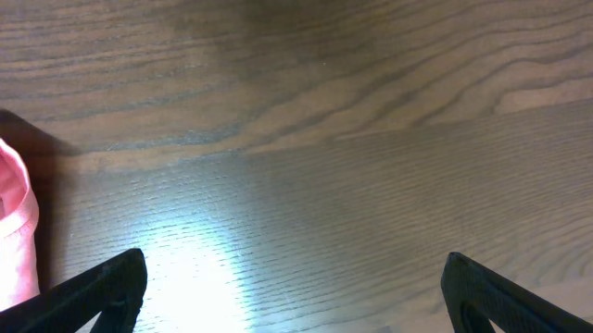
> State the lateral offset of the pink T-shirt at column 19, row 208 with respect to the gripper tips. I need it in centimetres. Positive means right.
-17.9
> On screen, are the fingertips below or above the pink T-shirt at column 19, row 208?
below
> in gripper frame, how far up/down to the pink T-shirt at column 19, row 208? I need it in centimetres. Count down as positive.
3.5
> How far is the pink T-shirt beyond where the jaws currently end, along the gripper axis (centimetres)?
9.2
